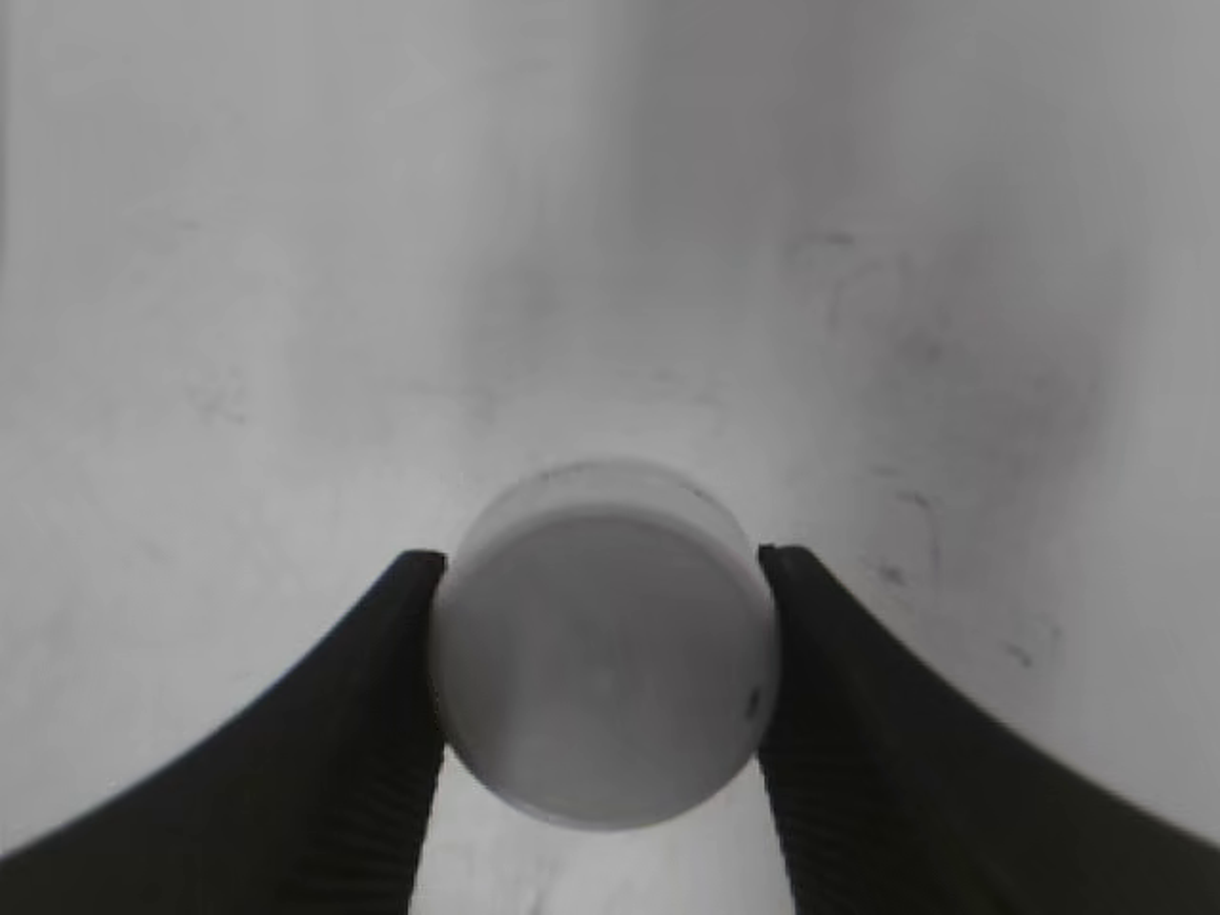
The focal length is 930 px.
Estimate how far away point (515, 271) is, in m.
0.171
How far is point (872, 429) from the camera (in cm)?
17.4
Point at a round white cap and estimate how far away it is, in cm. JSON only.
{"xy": [605, 668], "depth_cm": 10.3}
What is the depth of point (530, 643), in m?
0.102
